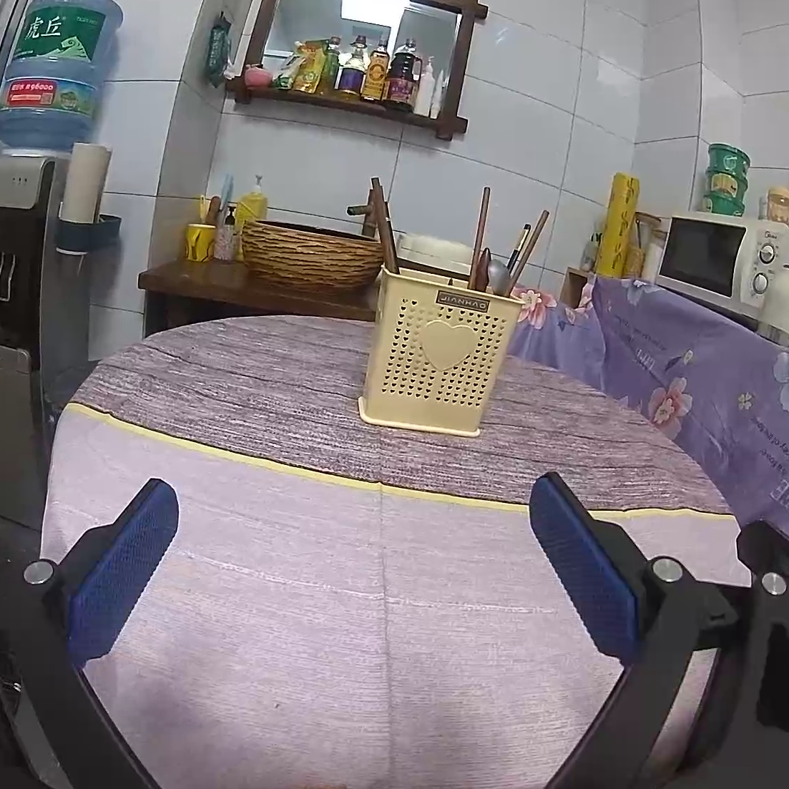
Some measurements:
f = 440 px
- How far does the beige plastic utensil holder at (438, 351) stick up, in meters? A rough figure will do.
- It stands 0.14 m high.
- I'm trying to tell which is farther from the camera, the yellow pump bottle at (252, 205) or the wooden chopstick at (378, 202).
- The yellow pump bottle, it's more distant.
